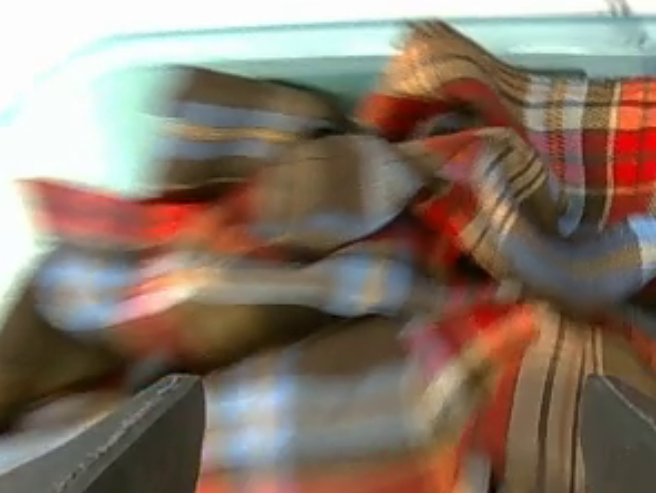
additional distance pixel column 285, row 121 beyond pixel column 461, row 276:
1.9 inches
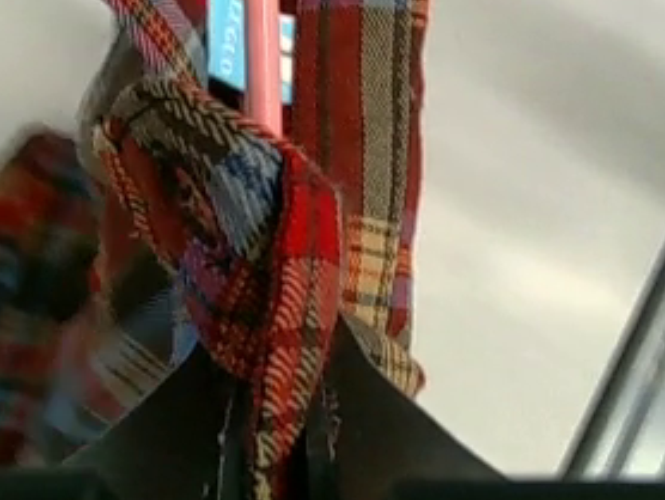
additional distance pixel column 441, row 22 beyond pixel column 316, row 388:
21.6 inches
